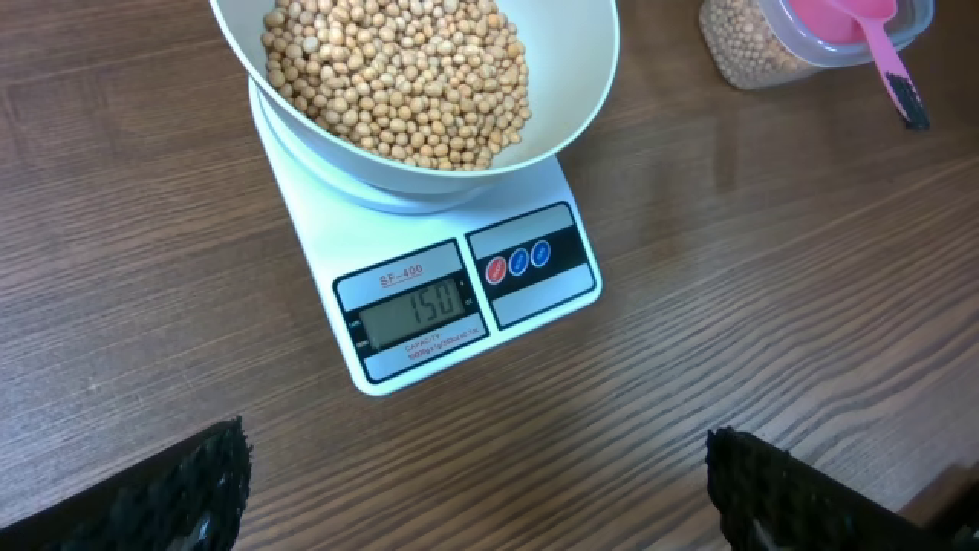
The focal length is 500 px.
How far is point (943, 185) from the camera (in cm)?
44.7
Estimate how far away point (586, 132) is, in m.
0.333
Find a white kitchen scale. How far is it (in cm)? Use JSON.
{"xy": [450, 270], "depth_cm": 26.3}
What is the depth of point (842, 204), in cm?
40.0
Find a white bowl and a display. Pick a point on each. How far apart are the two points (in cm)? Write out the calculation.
White bowl: pixel (566, 28), depth ≈ 24.9 cm
Display: pixel (426, 306), depth ≈ 25.7 cm
Difference across the image ≈ 15.8 cm
Depth difference = 25.7 - 24.9 = 0.8 cm
Distance = sqrt(difference across the image^2 + depth difference^2) = sqrt(15.8^2 + 0.8^2) = 15.8 cm
